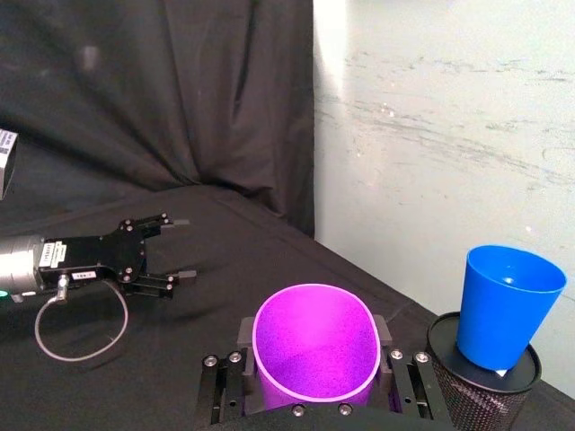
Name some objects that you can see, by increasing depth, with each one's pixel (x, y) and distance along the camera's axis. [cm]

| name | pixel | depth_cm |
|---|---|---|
| blue plastic cup | [508, 292] | 23.2 |
| black mesh container | [477, 399] | 26.1 |

